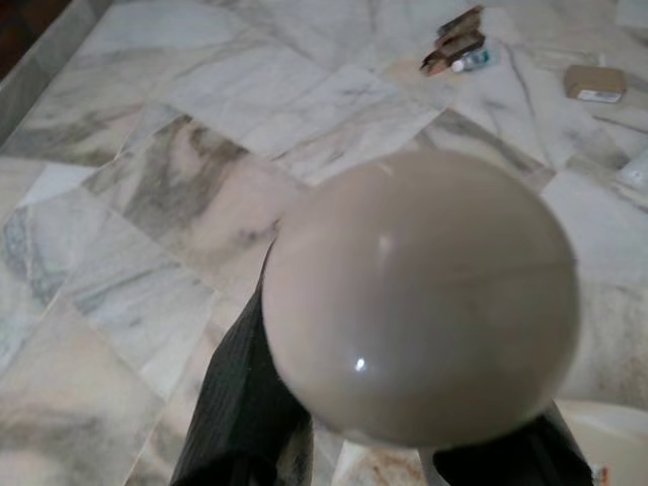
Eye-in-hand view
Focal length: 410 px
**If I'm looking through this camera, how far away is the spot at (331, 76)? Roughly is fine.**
about 114 cm

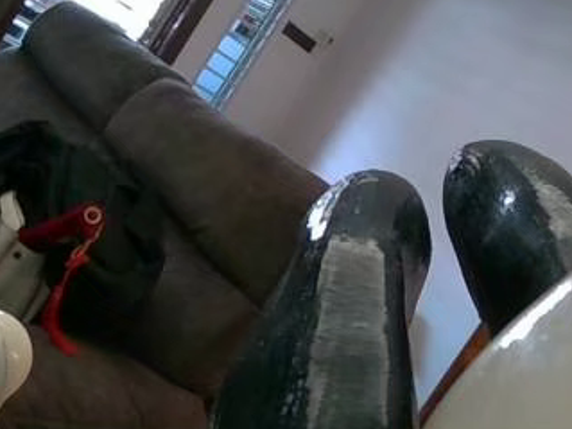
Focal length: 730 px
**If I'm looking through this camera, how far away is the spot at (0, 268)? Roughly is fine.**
about 113 cm

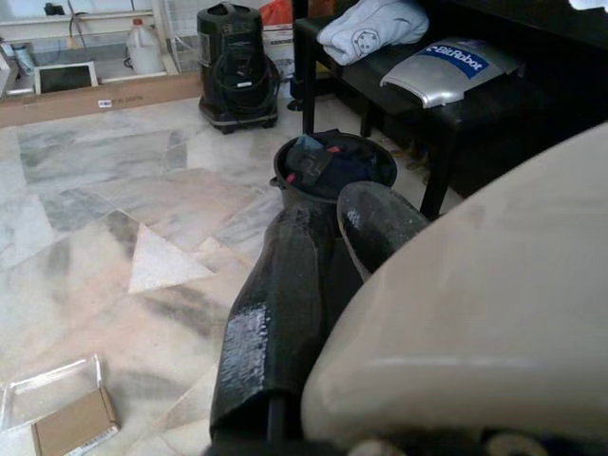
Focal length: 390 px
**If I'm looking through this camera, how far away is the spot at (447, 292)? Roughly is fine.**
about 7 cm

